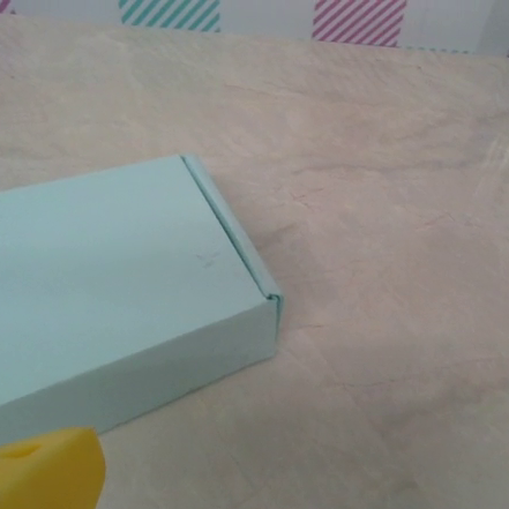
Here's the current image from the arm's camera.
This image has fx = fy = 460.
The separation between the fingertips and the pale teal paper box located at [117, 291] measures 11.6 cm.
